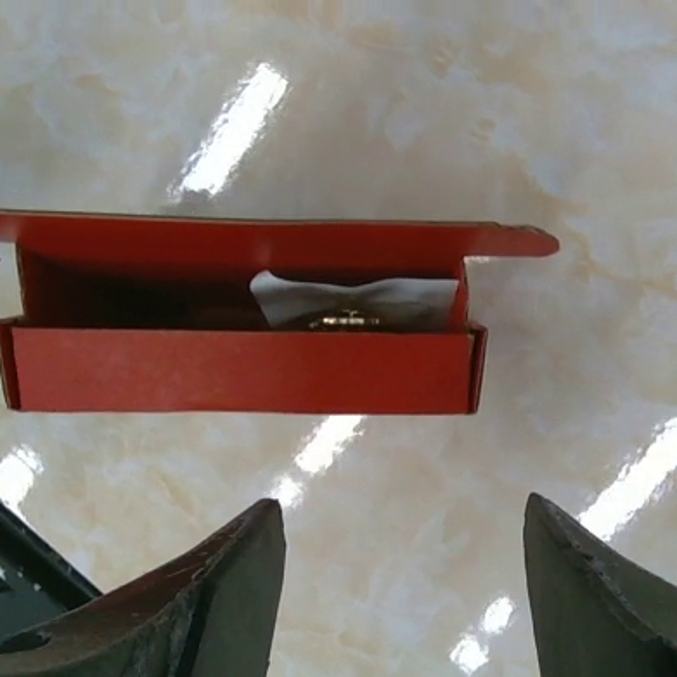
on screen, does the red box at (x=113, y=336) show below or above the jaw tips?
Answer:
above
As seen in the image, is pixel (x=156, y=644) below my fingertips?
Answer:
yes
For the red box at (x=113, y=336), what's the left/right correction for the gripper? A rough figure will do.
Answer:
left: 3 in
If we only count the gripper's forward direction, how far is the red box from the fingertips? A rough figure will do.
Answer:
around 2 in
